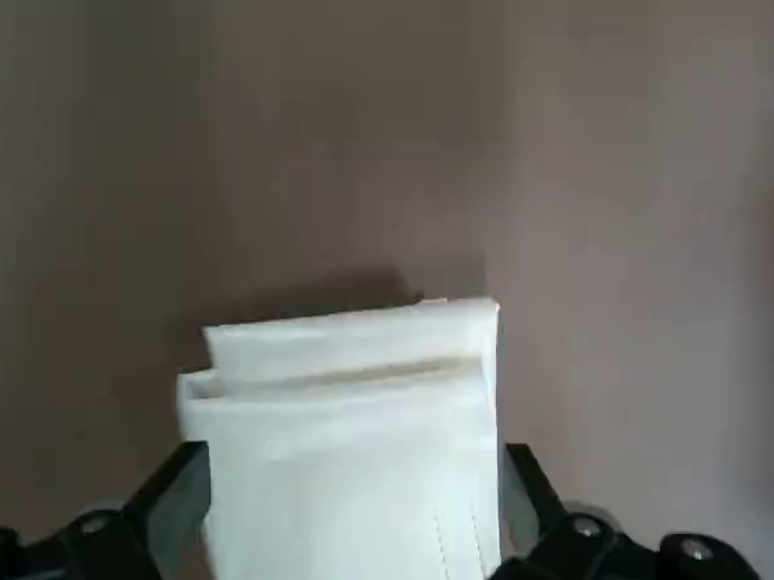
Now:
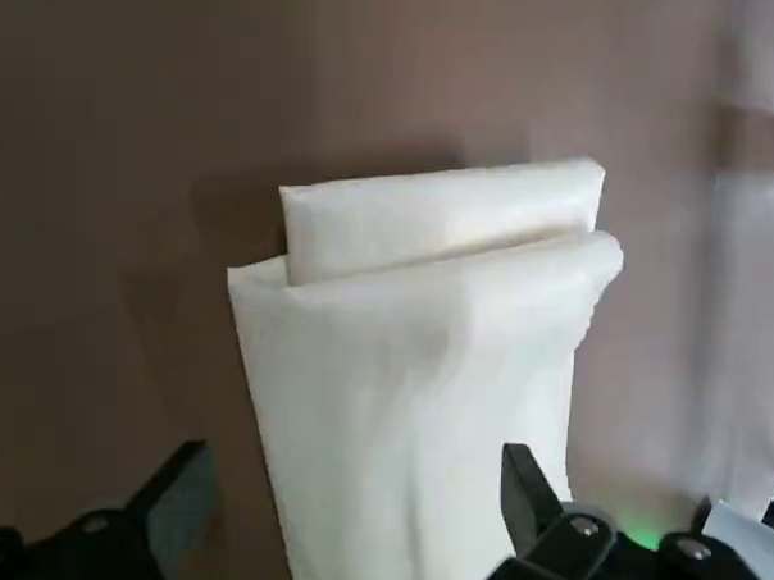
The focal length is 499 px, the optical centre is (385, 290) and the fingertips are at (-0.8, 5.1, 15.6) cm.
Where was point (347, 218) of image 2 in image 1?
[254, 349]
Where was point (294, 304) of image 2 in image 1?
[196, 411]
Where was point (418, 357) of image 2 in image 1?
[295, 453]
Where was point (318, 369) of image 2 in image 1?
[219, 452]
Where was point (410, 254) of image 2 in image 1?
[303, 375]
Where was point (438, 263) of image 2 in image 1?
[316, 387]
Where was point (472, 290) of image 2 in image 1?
[343, 409]
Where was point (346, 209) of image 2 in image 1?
[252, 343]
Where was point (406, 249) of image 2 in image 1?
[299, 371]
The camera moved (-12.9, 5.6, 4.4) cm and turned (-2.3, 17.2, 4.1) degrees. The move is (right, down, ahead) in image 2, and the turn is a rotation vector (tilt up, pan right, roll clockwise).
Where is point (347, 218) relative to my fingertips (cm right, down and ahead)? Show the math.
Same point in image 1: (254, 349)
Lens distortion: small
Corrected for the turn = (254, 349) rotated by (2.3, -17.2, -4.1) degrees = (80, 352)
Parallax in x = 80 - 347 = -267 px
Pixels from centre = 80 - 385 = -305 px
Depth = (focal length * move right - pixels from centre * move ahead) / parallax = (499 * (-12.9) - (-305) * 4.4) / (-267) = (-6437.1 - (-1342)) / (-267) = -5095.1 / (-267) = 19.1 cm
Right of the camera = (x - centre x) * depth / focal length = (347 - 385) * 19.1 / 499 = -1.5 cm
Down from the camera = (y - centre y) * depth / focal length = (218 - 290) * 19.1 / 499 = -2.8 cm
From the fingertips = (right, down, depth) - fingertips = (-1.5, -2.8, 19.1) - (-0.8, 5.1, 15.6) = (-0.7, -7.9, 3.5) cm
Between the fingers? no
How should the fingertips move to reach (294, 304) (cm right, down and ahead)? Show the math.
Same point in image 1: (196, 411)
Lens distortion: small
Corrected for the turn = (196, 411) rotated by (2.3, -17.2, -4.1) degrees = (10, 431)
Parallax in x = 10 - 294 = -284 px
Pixels from centre = 10 - 385 = -375 px
Depth = (focal length * move right - pixels from centre * move ahead) / parallax = (499 * (-12.9) - (-375) * 4.4) / (-284) = (-6437.1 - (-1650)) / (-284) = -4787.1 / (-284) = 16.9 cm
Right of the camera = (x - centre x) * depth / focal length = (294 - 385) * 16.9 / 499 = -3.1 cm
Down from the camera = (y - centre y) * depth / focal length = (304 - 290) * 16.9 / 499 = 0.5 cm
From the fingertips = (right, down, depth) - fingertips = (-3.1, 0.5, 16.9) - (-0.8, 5.1, 15.6) = (-2.3, -4.6, 1.3) cm
Between the fingers? no
